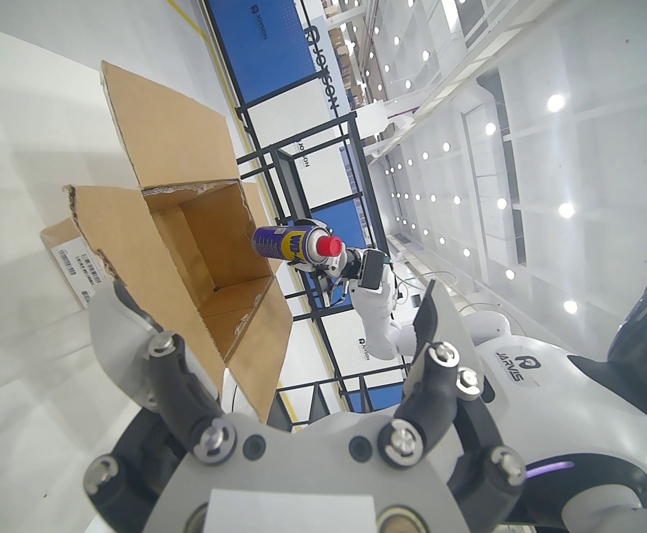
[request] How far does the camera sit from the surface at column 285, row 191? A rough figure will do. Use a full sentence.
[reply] The camera's distance to the surface at column 285, row 191 comes out to 4 ft.
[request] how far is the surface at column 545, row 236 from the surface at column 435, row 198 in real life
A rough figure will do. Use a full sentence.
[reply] distance from the surface at column 435, row 198 to the surface at column 545, row 236 is roughly 7 ft
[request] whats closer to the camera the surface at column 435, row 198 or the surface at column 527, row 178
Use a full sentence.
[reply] The nearer to the camera, of the surface at column 435, row 198 and the surface at column 527, row 178, is the surface at column 527, row 178.
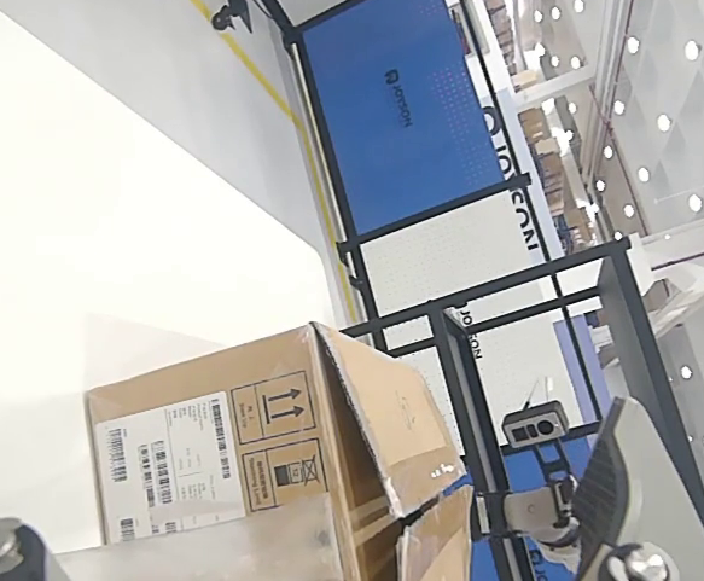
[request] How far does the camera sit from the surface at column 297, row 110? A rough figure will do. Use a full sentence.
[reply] The camera's distance to the surface at column 297, row 110 comes out to 12 ft.
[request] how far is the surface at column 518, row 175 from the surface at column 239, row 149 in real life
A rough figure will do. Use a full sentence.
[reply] distance from the surface at column 239, row 149 to the surface at column 518, row 175 is roughly 5 ft
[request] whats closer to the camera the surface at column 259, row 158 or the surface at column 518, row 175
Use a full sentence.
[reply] The nearer to the camera, of the surface at column 259, row 158 and the surface at column 518, row 175, is the surface at column 259, row 158.
